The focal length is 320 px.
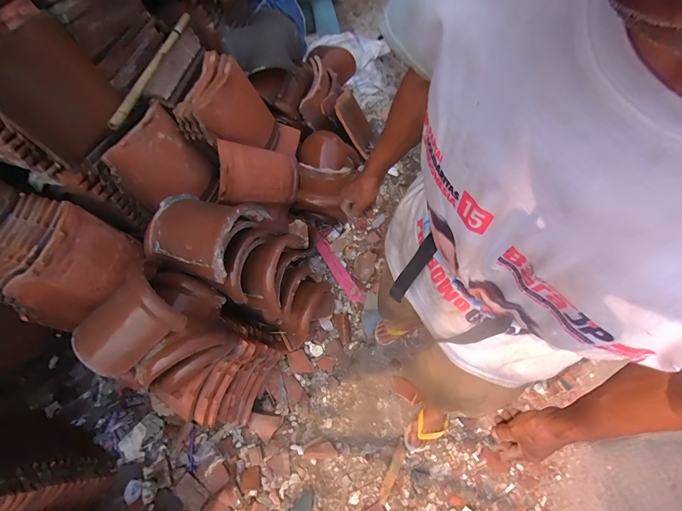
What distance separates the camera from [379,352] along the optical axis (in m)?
1.191

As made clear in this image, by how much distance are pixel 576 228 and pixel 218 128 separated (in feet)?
3.475

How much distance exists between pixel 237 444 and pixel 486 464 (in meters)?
0.822

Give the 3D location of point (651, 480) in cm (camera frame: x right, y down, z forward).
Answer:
(96.9, 70.4, 100.7)

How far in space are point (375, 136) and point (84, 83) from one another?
106.4 cm

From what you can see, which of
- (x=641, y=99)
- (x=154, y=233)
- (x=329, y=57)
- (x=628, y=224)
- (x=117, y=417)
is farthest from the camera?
(x=329, y=57)

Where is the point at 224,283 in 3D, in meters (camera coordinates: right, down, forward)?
(-0.310, 0.074, 0.861)

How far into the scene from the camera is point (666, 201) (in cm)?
14.4

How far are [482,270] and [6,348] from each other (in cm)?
159.8

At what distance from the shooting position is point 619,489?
1008 millimetres

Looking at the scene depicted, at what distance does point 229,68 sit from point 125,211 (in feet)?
1.769

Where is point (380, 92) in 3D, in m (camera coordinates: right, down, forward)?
(0.196, -0.804, 1.587)

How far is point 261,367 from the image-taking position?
1.076 m

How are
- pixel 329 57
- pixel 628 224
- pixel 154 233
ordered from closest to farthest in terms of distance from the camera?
pixel 628 224 → pixel 154 233 → pixel 329 57

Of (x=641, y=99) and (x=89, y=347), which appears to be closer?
(x=641, y=99)

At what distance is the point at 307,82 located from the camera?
131.2 centimetres

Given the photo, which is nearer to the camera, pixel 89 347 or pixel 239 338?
pixel 89 347

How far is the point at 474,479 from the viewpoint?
104.7cm

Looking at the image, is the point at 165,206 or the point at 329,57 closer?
the point at 165,206

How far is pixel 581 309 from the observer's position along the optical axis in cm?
21.6

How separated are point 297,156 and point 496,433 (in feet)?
3.535

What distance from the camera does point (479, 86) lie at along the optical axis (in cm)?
20.3

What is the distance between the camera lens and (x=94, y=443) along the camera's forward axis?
1066 millimetres
